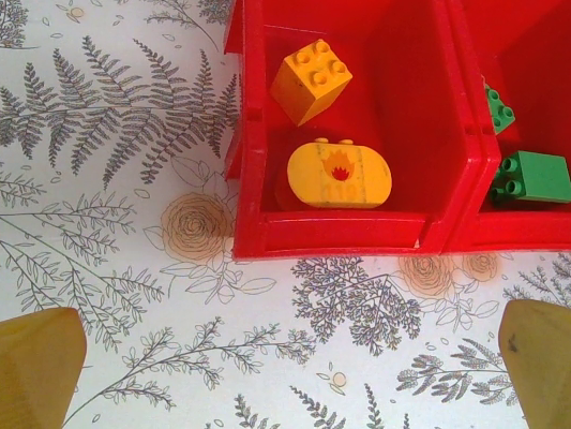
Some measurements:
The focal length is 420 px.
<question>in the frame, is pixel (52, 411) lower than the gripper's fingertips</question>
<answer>Yep.</answer>
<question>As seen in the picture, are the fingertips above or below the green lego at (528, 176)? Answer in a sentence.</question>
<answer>The fingertips appear below the green lego at (528, 176) in the picture.</answer>
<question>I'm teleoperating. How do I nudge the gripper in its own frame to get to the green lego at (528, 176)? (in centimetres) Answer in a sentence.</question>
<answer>The TCP reaches the green lego at (528, 176) after a tool-frame translation of 15.8 centimetres right, 4.9 centimetres down and 17.4 centimetres forward.</answer>
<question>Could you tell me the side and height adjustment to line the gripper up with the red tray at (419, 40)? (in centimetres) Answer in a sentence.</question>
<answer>The in-plane displacement between the gripper axis and the red tray at (419, 40) amounts to 8.0 centimetres right and 3.4 centimetres up.</answer>
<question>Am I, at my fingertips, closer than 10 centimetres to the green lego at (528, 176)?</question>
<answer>Nope.</answer>
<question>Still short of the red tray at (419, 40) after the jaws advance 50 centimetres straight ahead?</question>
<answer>Nope.</answer>
